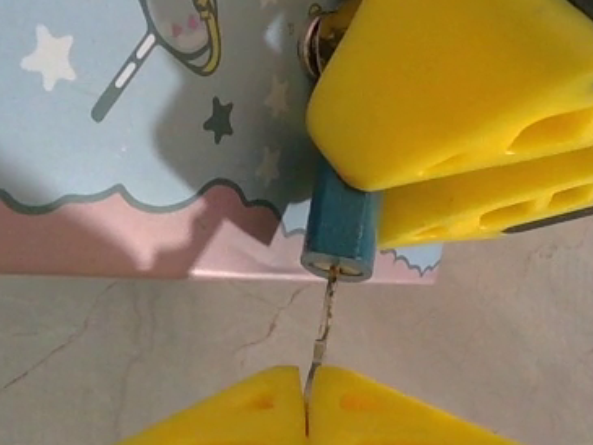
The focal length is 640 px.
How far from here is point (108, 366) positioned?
197 mm

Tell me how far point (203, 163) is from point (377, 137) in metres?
0.025

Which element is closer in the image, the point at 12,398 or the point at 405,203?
the point at 405,203

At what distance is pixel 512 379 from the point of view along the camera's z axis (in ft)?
1.051

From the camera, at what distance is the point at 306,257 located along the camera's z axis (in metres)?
0.096

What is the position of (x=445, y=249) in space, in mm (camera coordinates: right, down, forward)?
(85, 15, 365)

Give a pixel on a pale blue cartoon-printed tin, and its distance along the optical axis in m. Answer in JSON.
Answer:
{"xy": [5, 17], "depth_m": 0.066}

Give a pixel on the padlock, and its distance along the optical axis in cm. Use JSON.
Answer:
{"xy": [340, 233], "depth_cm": 9.3}

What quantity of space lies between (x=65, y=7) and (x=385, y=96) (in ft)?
0.135

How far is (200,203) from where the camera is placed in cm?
9.2

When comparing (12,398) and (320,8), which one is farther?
(12,398)

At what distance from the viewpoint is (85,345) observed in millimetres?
197

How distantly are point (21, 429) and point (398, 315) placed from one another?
175mm

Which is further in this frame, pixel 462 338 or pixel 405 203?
pixel 462 338

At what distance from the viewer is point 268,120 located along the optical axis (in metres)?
0.100

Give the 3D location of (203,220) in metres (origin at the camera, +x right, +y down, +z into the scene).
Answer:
(-0.013, 0.000, 0.093)

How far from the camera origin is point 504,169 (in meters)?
0.100

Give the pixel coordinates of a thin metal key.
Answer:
[324,327]

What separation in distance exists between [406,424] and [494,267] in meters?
0.328

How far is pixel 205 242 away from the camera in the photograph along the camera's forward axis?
0.309 ft
